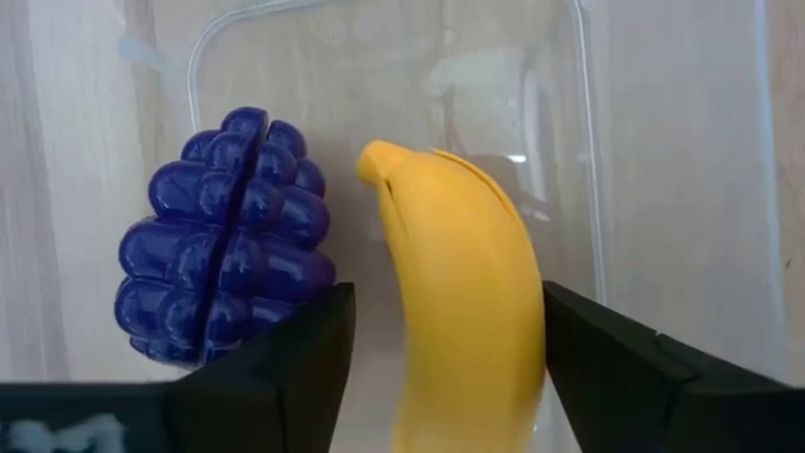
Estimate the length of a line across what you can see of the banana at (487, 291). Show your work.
True size ≈ 3.2 cm
Edge pixels: (403, 302), (541, 285)
Size in the image = √((541 - 403)² + (302 - 285)²) = 139 px
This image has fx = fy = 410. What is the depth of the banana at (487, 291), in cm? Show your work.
Distance = focal length · true size / size in the image = 410 · 3.2 / 139 = 9.4 cm
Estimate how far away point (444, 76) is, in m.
0.118
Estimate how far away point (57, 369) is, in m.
0.146
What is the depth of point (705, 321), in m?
0.113
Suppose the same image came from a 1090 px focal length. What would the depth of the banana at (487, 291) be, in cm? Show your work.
Distance = focal length · true size / size in the image = 1090 · 3.2 / 139 = 25.1 cm
